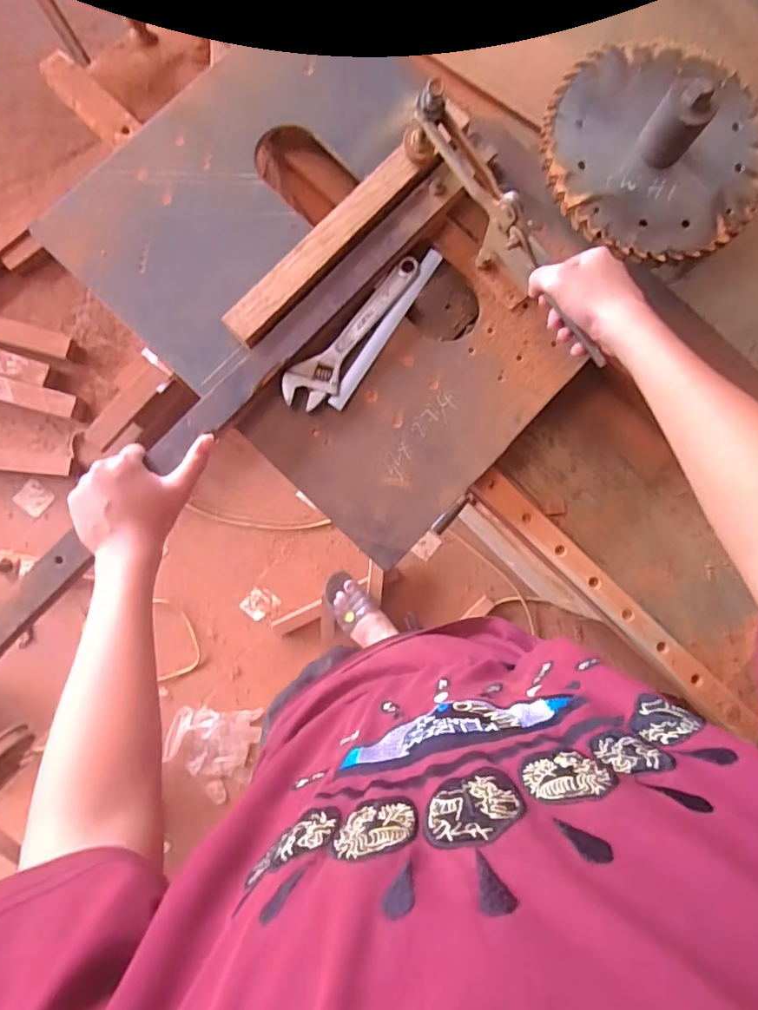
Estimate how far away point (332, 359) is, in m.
0.562
